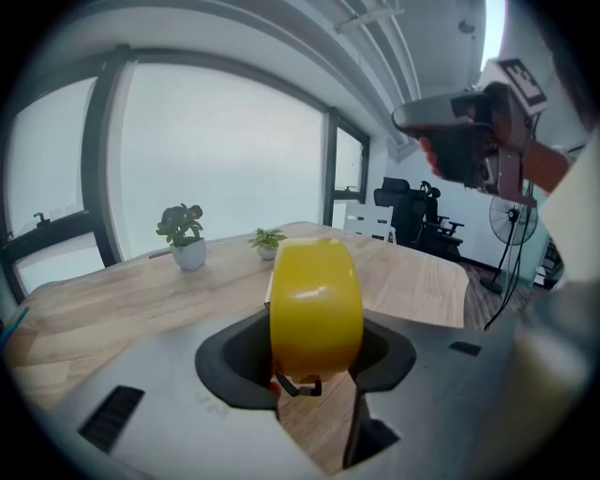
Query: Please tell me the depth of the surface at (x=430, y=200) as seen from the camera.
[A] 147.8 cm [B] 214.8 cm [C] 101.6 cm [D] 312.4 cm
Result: A
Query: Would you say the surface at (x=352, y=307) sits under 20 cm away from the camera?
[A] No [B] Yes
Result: B
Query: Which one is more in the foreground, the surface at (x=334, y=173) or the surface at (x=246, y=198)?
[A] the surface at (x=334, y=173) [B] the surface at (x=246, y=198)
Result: B
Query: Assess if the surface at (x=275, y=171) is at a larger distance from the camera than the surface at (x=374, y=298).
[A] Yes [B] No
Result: A
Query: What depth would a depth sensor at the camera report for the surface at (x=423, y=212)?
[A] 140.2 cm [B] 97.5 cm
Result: A
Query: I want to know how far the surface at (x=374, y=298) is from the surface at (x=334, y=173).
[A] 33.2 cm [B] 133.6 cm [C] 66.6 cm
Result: B
